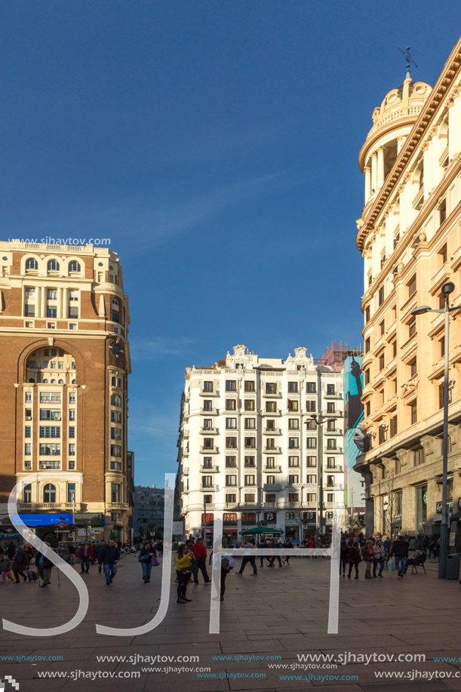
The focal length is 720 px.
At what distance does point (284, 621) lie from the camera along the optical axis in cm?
1350

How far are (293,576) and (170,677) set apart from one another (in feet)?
66.8

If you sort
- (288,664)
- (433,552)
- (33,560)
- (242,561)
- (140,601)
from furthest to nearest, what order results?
(33,560)
(433,552)
(242,561)
(140,601)
(288,664)

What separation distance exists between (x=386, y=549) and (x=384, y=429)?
14.2 m

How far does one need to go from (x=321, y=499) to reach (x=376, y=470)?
6328mm

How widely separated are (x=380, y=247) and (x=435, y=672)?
50.4 meters

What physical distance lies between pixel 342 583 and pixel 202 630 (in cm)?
1199

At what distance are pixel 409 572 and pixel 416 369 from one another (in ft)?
57.7

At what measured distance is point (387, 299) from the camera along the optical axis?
172ft

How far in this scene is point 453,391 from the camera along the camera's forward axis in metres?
38.9

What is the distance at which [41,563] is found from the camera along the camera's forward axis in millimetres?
23859

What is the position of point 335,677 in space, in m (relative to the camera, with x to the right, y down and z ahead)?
(1.24, 3.90, 8.50)

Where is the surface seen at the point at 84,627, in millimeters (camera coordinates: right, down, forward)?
(-2664, 5121, 13133)

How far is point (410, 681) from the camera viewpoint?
820cm

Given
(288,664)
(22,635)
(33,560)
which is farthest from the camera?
(33,560)

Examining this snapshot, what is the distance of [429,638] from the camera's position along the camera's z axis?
36.4 ft

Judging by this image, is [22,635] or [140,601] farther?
[140,601]

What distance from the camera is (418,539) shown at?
141 ft

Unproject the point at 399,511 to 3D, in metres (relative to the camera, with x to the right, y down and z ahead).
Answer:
(11.51, 11.26, 49.16)

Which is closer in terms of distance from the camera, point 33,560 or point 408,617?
point 408,617

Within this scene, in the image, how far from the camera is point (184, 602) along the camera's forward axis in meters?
17.0

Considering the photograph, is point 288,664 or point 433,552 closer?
point 288,664

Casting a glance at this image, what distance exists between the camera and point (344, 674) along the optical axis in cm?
864
